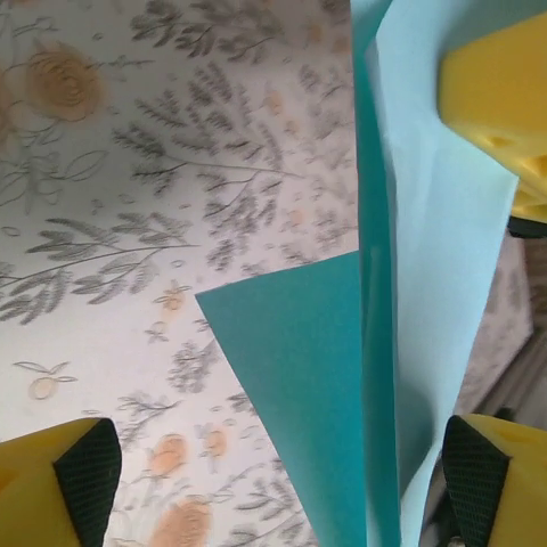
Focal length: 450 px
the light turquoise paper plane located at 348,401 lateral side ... right
